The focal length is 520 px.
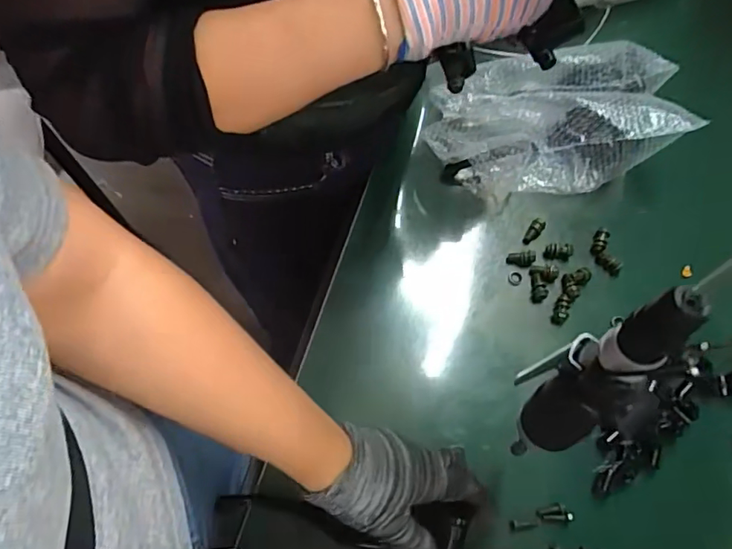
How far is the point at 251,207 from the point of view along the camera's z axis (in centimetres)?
63.1

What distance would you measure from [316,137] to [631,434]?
0.43 metres

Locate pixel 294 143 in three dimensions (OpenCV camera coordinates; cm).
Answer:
(-6.6, -12.1, 48.2)

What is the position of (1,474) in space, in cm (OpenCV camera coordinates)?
(-9.5, 5.2, 13.7)

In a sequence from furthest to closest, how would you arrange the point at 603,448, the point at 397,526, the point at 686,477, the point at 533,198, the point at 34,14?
the point at 686,477, the point at 533,198, the point at 603,448, the point at 397,526, the point at 34,14

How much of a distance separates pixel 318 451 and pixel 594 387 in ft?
0.65

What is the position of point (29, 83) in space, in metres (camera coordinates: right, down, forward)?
(-0.193, -0.109, 0.301)

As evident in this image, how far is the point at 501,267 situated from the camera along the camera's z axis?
1.989 ft

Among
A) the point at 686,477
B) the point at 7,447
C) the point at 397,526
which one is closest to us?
the point at 7,447

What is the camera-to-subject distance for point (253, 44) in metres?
0.30

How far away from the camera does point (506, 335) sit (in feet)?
1.91

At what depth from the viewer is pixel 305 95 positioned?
0.33 metres

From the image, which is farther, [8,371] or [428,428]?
[428,428]

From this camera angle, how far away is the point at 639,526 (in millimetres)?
1055

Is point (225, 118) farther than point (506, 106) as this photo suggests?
No

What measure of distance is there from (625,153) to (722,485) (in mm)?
793

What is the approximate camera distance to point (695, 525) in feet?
3.38

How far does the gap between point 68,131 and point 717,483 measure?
1225 millimetres

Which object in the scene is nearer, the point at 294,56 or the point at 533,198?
the point at 294,56

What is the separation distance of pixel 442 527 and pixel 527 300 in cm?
27.0

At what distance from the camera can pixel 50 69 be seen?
0.29 m

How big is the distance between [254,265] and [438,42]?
0.42m

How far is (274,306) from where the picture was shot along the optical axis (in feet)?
2.33
